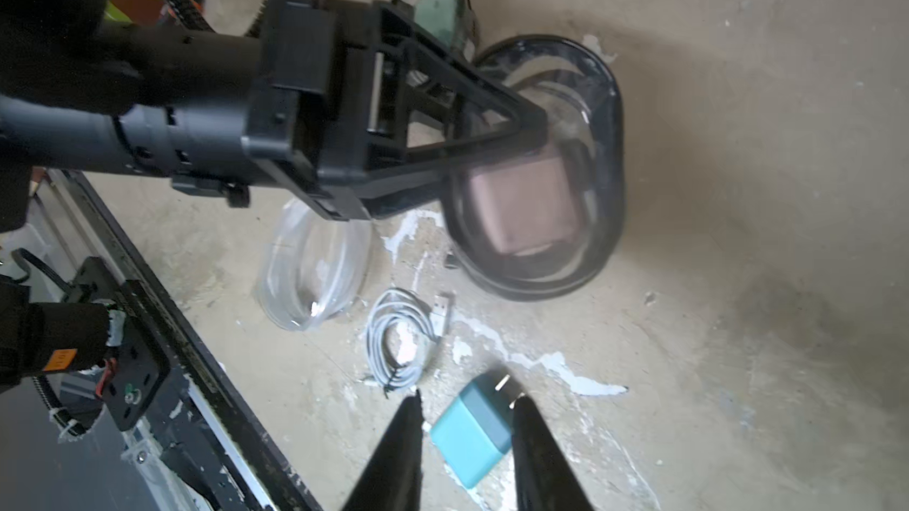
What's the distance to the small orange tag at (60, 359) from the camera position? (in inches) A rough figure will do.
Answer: 13 in.
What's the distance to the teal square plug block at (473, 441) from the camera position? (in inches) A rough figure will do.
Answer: 9 in.
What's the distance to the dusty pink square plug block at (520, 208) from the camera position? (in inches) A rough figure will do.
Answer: 6 in.
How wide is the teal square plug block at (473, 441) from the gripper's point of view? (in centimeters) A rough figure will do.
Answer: 5 cm.
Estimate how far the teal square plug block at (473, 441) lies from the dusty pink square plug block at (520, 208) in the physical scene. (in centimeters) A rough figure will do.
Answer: 15 cm.
